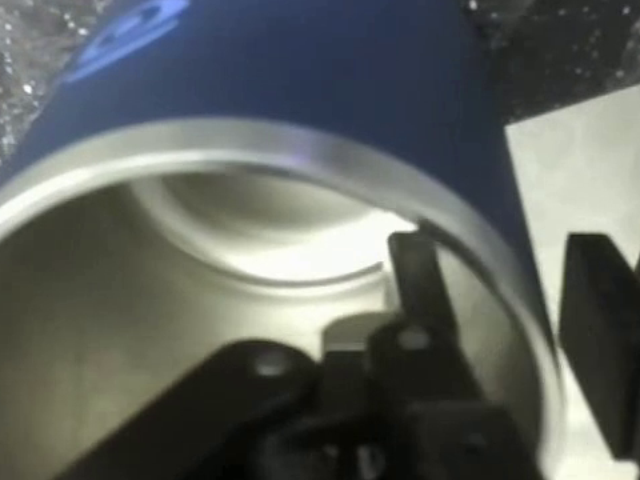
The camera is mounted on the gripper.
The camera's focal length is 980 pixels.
As for the mug at (279, 16) and pixel (167, 319), the farther away is pixel (167, 319).
The image puts pixel (11, 214) at a depth of 0.13 m.
Going straight from pixel (140, 226) to the mug at (279, 16) covers 0.07 m.
The estimated depth of pixel (376, 75) from the camera is 0.14 m.
The distance of pixel (8, 316) from pixel (376, 75) is about 0.07 m.
The segment joining pixel (11, 214) and pixel (140, 267) has a length of 0.08 m.
From the viewpoint of this photo, pixel (140, 226) is 0.21 m away.
Between pixel (167, 319) and pixel (294, 63), the distance is 0.08 m.
